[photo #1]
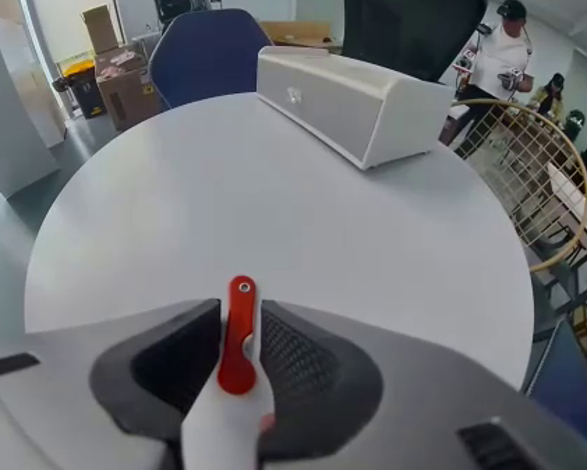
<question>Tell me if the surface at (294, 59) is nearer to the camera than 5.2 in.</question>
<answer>No.</answer>
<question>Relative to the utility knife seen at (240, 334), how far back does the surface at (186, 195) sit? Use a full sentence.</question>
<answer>Depth-wise, the surface at (186, 195) exceeds the utility knife seen at (240, 334) by 1.7 in.</answer>
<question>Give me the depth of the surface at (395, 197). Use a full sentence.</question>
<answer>Relative to the camera, the surface at (395, 197) sits at a depth of 7.0 in.</answer>
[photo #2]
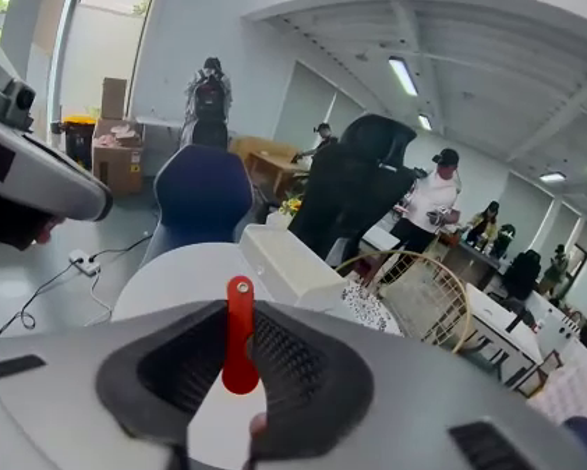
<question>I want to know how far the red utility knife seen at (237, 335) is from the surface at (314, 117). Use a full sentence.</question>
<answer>Taking depth into account, the red utility knife seen at (237, 335) and the surface at (314, 117) are 174.8 in apart.</answer>
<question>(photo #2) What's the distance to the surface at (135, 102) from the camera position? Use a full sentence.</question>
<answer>The surface at (135, 102) sits 65.2 in from the camera.</answer>
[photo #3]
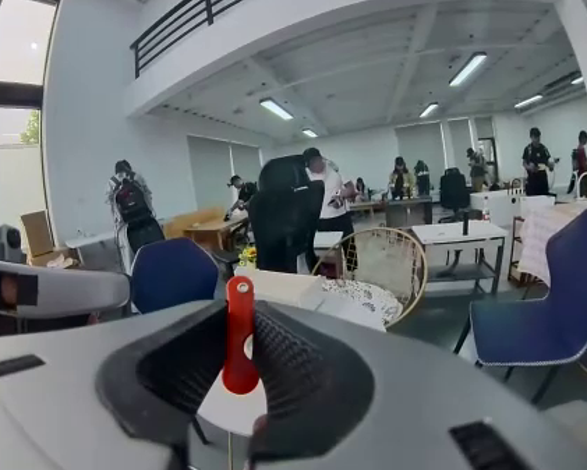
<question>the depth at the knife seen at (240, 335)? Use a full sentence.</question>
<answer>The knife seen at (240, 335) is at a depth of 4.2 in.</answer>
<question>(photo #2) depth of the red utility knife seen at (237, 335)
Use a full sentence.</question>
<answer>The red utility knife seen at (237, 335) lies at roughly 4.2 in from the camera.</answer>
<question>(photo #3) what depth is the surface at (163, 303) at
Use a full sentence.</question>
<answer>The range from the camera to the surface at (163, 303) is 33.6 in.</answer>
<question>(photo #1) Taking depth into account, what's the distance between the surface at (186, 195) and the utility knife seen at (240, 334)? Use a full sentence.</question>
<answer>The surface at (186, 195) and the utility knife seen at (240, 334) are 4.4 in apart.</answer>
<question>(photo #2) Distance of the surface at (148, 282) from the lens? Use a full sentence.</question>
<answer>Along the camera's viewing axis, the surface at (148, 282) is 13.5 in out.</answer>
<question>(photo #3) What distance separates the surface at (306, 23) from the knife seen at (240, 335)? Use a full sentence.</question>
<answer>As the crow flies, the surface at (306, 23) to the knife seen at (240, 335) is 82.7 in.</answer>
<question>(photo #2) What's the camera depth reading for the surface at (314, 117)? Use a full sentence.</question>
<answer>The surface at (314, 117) lies at roughly 150.9 in from the camera.</answer>
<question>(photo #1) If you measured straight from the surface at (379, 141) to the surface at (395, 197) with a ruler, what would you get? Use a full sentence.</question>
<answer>Going straight from the surface at (379, 141) to the surface at (395, 197) covers 1.9 in.</answer>
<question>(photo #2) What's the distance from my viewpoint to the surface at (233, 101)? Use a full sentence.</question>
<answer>The surface at (233, 101) has a depth from the camera of 99.4 in.</answer>
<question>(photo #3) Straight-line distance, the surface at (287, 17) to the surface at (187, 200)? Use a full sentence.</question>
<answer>The 3D distance between the surface at (287, 17) and the surface at (187, 200) comes to 120.6 in.</answer>
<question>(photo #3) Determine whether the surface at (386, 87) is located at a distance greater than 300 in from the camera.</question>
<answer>No.</answer>
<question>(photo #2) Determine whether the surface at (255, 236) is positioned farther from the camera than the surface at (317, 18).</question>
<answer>No.</answer>
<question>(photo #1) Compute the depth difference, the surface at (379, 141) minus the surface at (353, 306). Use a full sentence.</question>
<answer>With the surface at (353, 306) set to zero depth, the surface at (379, 141) sits at 1.6 in.</answer>
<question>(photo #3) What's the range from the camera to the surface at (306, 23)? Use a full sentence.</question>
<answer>The range from the camera to the surface at (306, 23) is 48.4 in.</answer>
